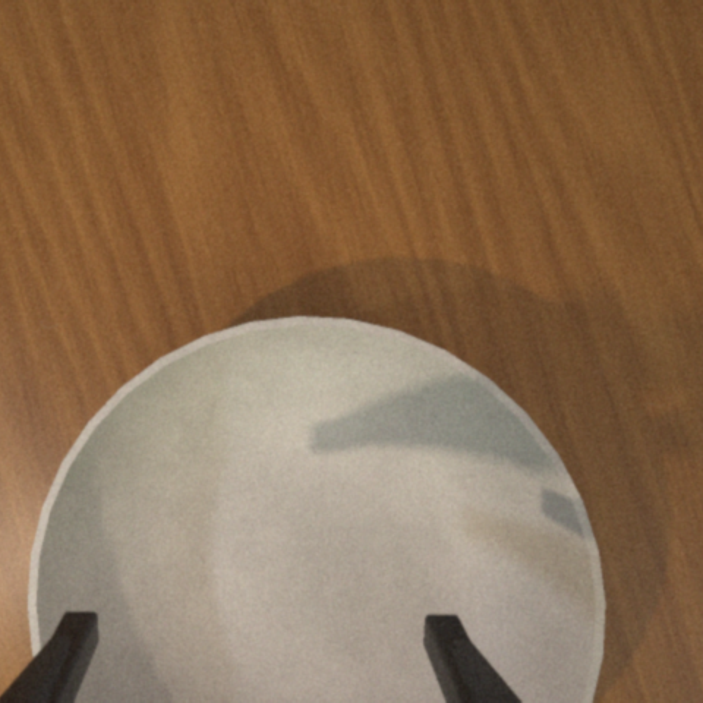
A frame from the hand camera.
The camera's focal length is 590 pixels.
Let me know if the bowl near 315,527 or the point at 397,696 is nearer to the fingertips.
The bowl near 315,527.
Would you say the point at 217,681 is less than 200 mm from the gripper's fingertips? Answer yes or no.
Yes.
